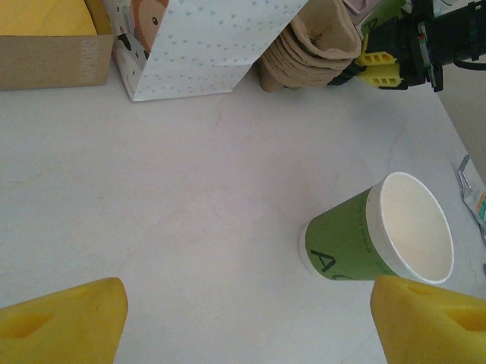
Determine if the box at (34,62) is positioned left of the end effector. Answer: Yes
Which vertical way does the arm shift, in its camera's picture, to aim straight at the box at (34,62)? Answer: Shift up, then it points at the box at (34,62).
How far are the gripper fingertips from the cup? In cm, please. Answer: Around 15.5 centimetres, I'd say.
Give the along-axis distance from the fingertip plane to the box at (34,62). In cm, please. Answer: Roughly 14.7 centimetres.
